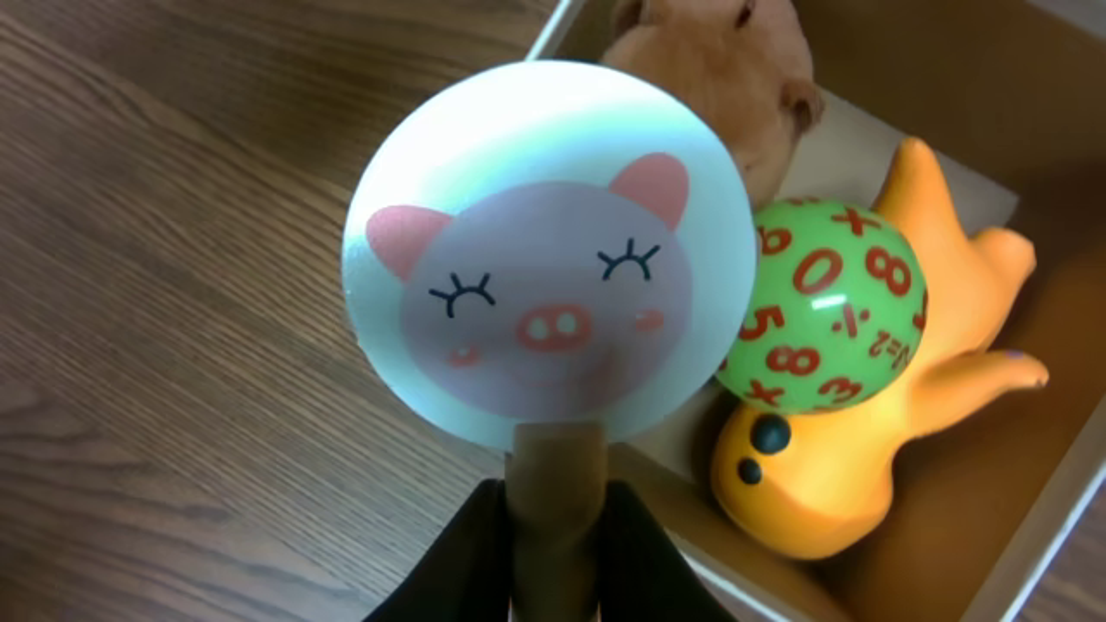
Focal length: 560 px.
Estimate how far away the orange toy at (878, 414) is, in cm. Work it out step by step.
Actual size ≈ 13.5 cm
Opposite edges: (790, 555), (995, 229)
Size in pixels = √((995 - 790)² + (555 - 229)²) = 385 px
Depth = focal length × actual size / size in pixels = 560 × 13.5 / 385 = 19.6 cm
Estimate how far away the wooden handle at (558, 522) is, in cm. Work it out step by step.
Actual size ≈ 1.2 cm
Opposite edges: (514, 522), (595, 522)
Size in pixels = 595 - 514 = 81 px
Depth = focal length × actual size / size in pixels = 560 × 1.2 / 81 = 8.3 cm
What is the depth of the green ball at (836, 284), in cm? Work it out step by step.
Actual size ≈ 5.9 cm
Opposite edges: (805, 412), (855, 208)
Size in pixels = √((855 - 805)² + (412 - 208)²) = 210 px
Depth = focal length × actual size / size in pixels = 560 × 5.9 / 210 = 15.7 cm
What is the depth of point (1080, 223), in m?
0.200
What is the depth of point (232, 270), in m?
0.273
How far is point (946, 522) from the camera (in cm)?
17.6
